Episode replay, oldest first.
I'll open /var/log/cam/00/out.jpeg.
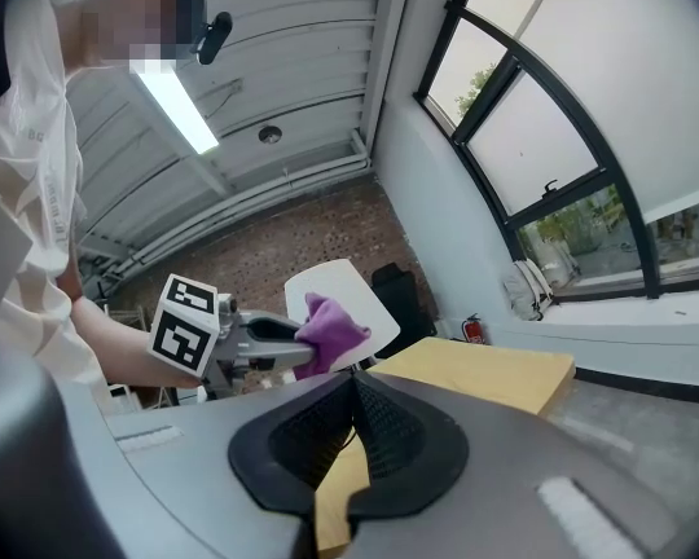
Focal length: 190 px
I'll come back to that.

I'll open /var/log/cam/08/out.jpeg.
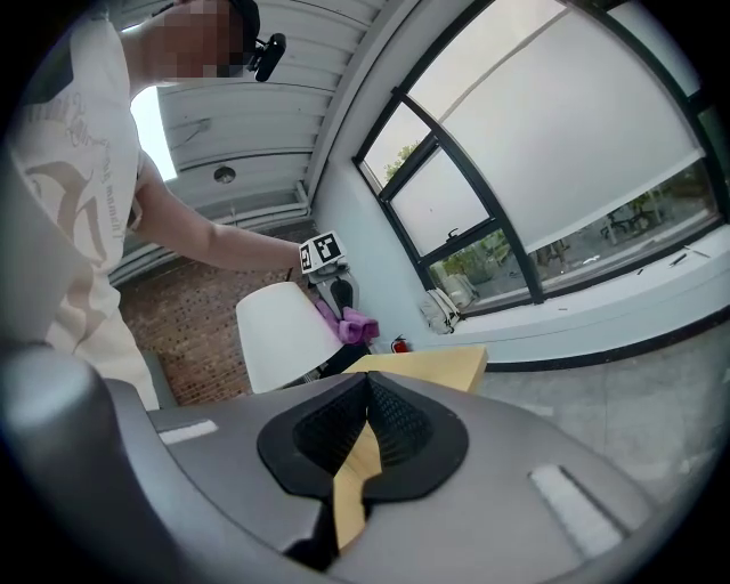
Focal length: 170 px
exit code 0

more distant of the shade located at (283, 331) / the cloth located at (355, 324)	the cloth
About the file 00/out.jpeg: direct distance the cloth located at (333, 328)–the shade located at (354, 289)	0.1 metres
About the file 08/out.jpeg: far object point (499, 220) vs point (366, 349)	point (366, 349)
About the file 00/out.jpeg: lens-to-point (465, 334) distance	1.6 metres
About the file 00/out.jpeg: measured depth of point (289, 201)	2.4 metres
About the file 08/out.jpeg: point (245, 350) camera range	0.3 metres
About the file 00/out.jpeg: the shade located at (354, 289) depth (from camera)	0.3 metres
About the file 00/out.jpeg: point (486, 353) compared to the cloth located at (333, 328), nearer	the cloth located at (333, 328)
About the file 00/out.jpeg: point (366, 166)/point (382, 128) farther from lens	point (366, 166)
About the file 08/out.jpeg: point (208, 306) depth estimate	1.6 metres
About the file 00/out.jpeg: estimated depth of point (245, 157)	1.9 metres
